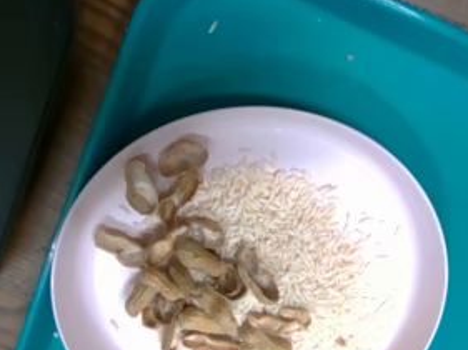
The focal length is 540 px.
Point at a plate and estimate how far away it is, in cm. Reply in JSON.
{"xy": [298, 139], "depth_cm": 24.4}
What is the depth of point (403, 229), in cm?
26.3
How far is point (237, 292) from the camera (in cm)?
25.2
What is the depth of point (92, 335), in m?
0.269
